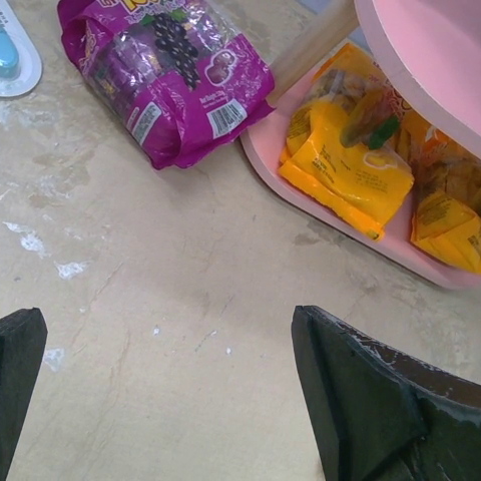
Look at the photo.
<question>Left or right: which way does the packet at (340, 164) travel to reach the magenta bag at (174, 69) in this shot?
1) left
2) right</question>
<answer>1</answer>
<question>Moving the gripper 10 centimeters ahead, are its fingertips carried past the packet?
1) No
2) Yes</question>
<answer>1</answer>
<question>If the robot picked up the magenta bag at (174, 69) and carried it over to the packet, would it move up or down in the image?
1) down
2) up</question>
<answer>1</answer>
